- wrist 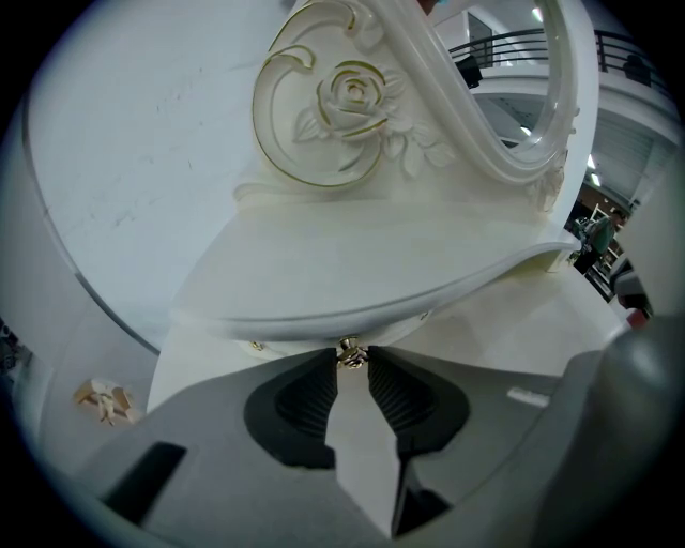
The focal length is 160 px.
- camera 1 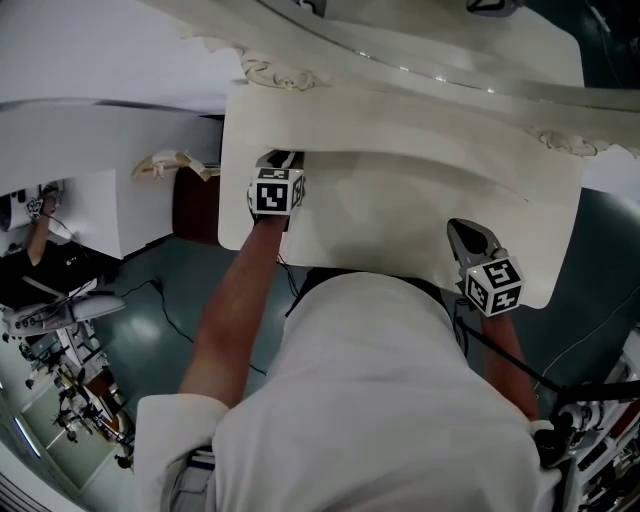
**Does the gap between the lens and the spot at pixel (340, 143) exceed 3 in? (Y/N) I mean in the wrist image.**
Y

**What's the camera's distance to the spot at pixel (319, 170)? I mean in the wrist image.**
about 5.3 in

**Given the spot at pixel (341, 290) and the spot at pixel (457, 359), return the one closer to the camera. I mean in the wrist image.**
the spot at pixel (341, 290)

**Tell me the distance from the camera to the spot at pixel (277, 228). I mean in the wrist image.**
about 5.1 in

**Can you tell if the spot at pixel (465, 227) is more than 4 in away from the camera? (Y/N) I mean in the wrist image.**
Y

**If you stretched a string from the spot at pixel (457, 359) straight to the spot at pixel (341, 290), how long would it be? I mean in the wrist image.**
about 6.3 in

